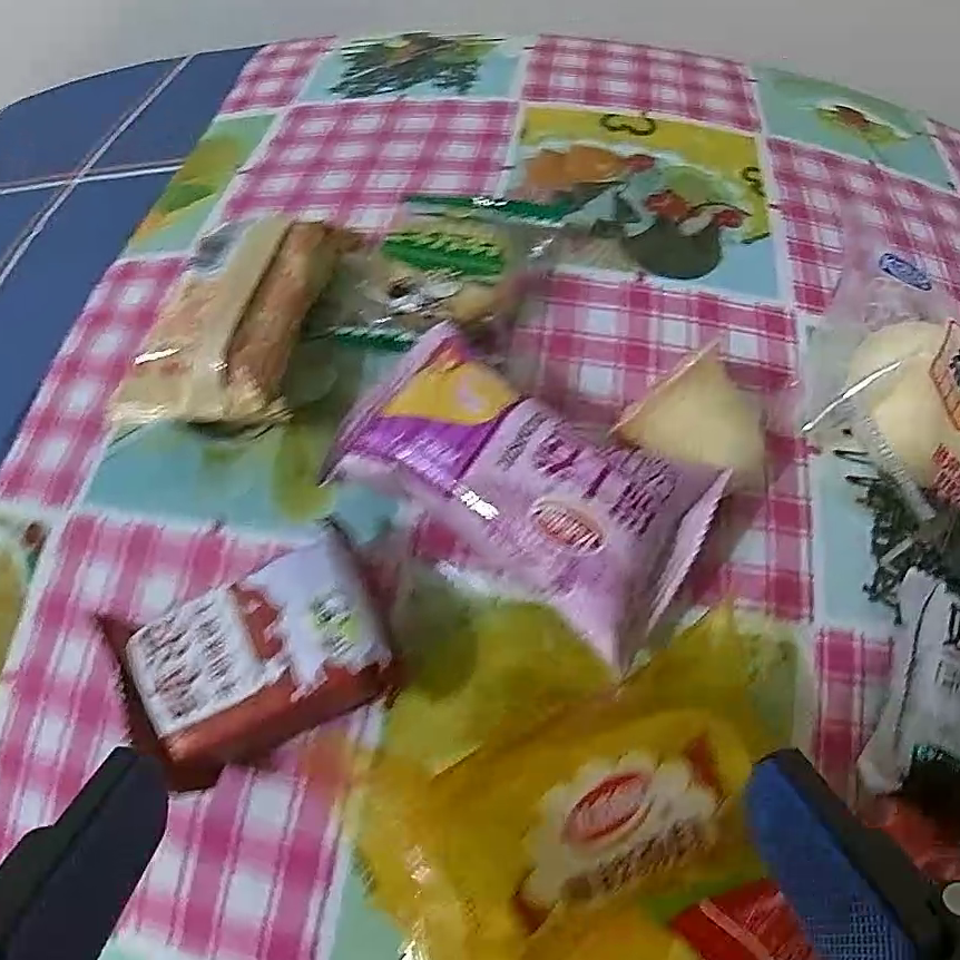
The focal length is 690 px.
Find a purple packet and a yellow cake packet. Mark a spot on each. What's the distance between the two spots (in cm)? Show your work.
Purple packet: at (590, 523), depth ≈ 16.0 cm
Yellow cake packet: at (541, 861), depth ≈ 11.4 cm
Gap across the image ≈ 6.5 cm
Depth gap = 16.0 - 11.4 = 4.6 cm
Total distance = sqrt(gap across the image^2 + depth gap^2) = sqrt(6.5^2 + 4.6^2) = 8.0 cm
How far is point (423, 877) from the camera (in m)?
0.121
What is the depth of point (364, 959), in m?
0.153
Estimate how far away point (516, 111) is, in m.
0.281
